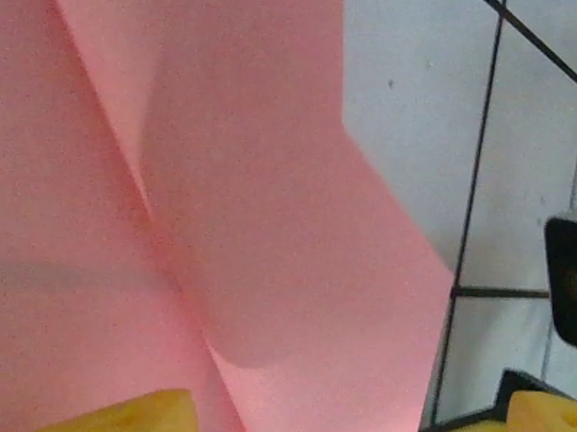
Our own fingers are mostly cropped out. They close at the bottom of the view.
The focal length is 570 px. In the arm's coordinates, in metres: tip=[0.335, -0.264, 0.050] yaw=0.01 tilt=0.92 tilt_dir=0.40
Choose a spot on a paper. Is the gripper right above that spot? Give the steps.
Paper: pixel (214, 246)
Spot straight below the gripper: (199, 355)
Error right in the picture ≈ 0.004 m
Error up in the picture ≈ 0.023 m
Picture right, in the arm's axes = (cos(yaw), sin(yaw)) = (cos(0.01), sin(0.01)) = (1.000, 0.010)
Picture up, in the arm's axes = (-sin(yaw), cos(yaw)) = (-0.010, 1.000)
Move = error right × picture right + error up × picture up = 0.004 × (1.000, 0.010) + 0.023 × (-0.010, 1.000) = (0.004, 0.023) m
New position = tip + move = (0.335, -0.264) + (0.004, 0.023) = (0.339, -0.241) m
Distance to move = √(0.004² + 0.023²) = 0.023 m
Lined up (within 0.02 m)? 0.023 ≥ 0.02, so no
